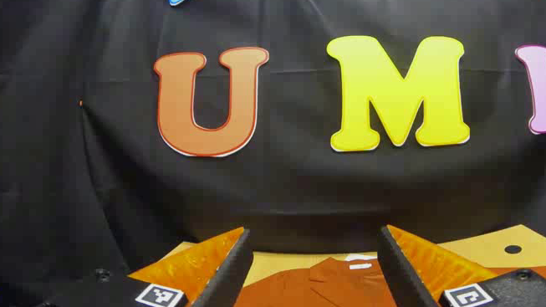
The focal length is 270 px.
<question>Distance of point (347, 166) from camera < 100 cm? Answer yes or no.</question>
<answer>Yes</answer>
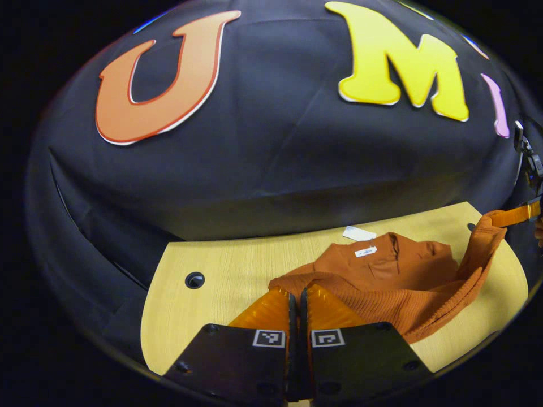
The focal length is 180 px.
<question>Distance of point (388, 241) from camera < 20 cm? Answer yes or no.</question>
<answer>No</answer>
